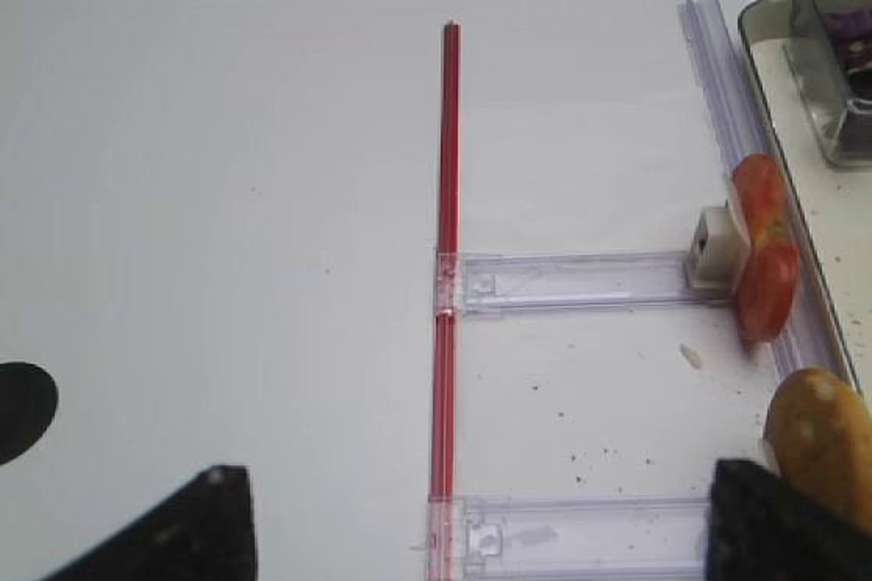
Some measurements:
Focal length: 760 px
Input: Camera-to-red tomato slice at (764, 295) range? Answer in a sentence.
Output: It's about 34.6 cm away.
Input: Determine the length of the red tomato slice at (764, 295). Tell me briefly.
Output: close to 4.9 cm
